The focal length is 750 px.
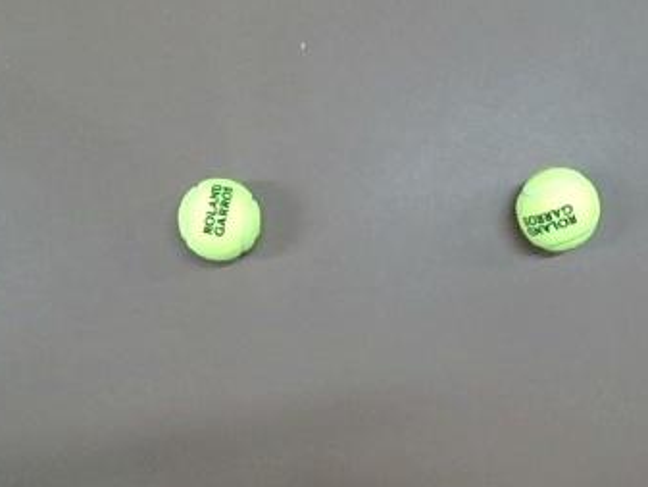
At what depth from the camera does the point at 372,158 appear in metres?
0.664

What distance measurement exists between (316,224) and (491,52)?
0.214 m

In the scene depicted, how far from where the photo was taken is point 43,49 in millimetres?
692

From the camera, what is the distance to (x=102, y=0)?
0.688 metres

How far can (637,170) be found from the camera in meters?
0.641

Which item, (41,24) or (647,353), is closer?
(647,353)

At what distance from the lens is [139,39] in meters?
0.685

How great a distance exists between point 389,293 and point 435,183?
0.105 m

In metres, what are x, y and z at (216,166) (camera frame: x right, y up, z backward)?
(-0.094, 0.067, -0.676)

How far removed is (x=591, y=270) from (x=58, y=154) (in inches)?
19.06

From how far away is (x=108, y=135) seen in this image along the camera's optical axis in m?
0.685

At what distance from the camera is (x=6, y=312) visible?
0.688 meters

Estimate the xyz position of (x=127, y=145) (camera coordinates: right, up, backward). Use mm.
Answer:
(-173, 86, -683)

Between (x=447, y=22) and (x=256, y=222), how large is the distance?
242 millimetres

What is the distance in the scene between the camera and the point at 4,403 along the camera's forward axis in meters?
0.686

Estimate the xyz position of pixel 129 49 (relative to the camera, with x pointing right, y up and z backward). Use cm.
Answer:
(-17.0, 17.0, -68.5)

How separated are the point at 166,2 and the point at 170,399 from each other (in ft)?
1.151

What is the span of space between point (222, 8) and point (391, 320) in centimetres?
31.2

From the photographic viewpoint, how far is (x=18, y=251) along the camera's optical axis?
27.13 inches
